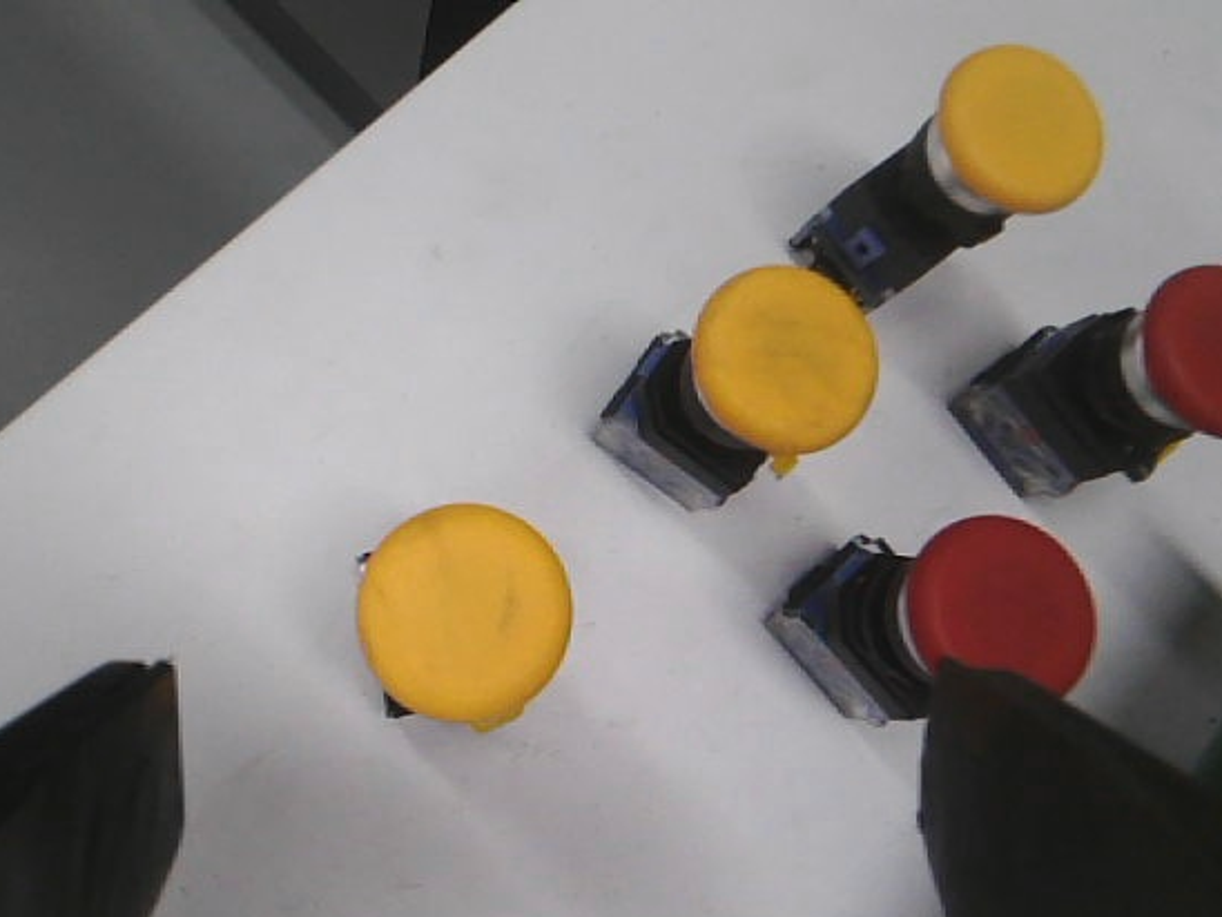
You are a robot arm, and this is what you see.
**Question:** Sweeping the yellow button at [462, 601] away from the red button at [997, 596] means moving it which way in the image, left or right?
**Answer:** left

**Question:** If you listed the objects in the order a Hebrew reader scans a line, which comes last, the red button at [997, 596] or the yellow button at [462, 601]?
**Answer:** the yellow button

